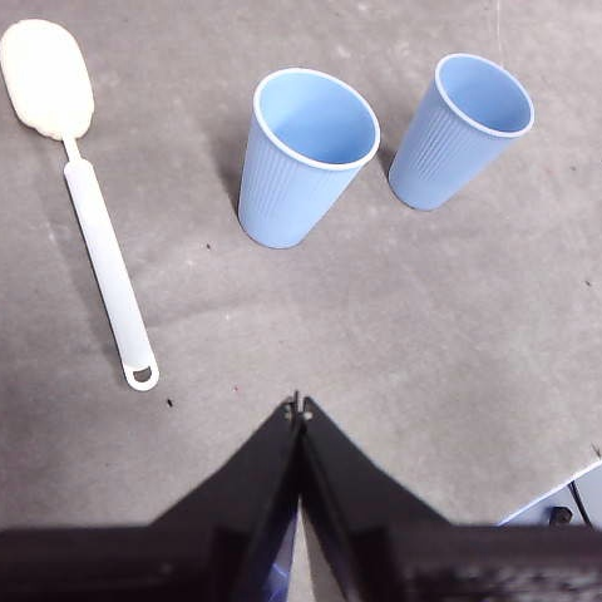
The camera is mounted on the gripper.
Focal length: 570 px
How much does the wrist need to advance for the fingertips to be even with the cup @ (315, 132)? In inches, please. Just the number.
12.0
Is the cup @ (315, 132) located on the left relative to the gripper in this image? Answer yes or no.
No
